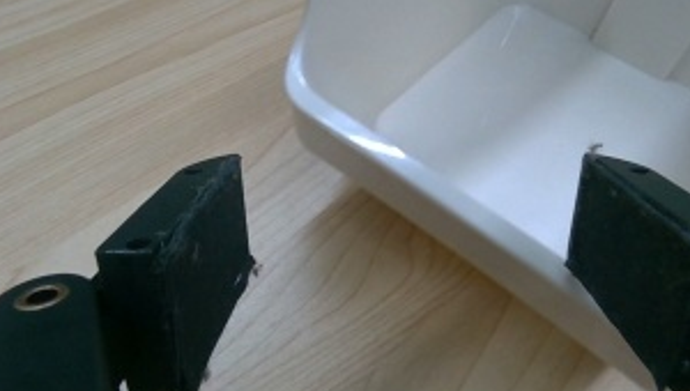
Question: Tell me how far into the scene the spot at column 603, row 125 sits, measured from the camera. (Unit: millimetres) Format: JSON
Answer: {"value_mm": 198}

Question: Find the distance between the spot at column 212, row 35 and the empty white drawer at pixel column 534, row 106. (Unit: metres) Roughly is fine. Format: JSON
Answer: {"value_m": 0.14}

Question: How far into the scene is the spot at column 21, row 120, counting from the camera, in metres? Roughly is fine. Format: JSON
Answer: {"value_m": 0.20}

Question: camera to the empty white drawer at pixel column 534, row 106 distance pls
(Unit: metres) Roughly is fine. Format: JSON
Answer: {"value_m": 0.20}

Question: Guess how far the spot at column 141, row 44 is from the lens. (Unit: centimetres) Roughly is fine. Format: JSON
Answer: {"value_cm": 22}

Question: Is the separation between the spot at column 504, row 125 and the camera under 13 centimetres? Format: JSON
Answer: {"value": false}

